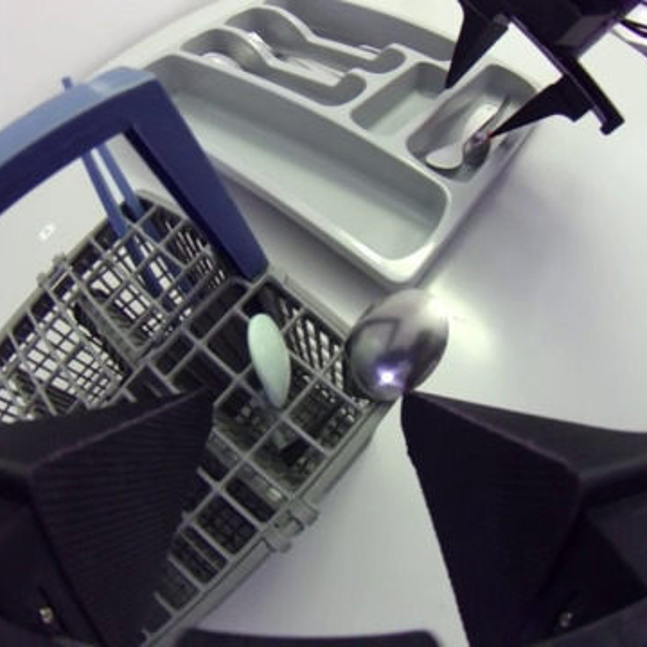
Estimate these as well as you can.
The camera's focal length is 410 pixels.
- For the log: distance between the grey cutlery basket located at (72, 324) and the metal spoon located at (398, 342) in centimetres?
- Around 12 cm.
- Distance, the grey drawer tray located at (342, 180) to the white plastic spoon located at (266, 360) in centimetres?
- 25 cm or so.
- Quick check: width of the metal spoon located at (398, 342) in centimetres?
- That'd be about 3 cm.
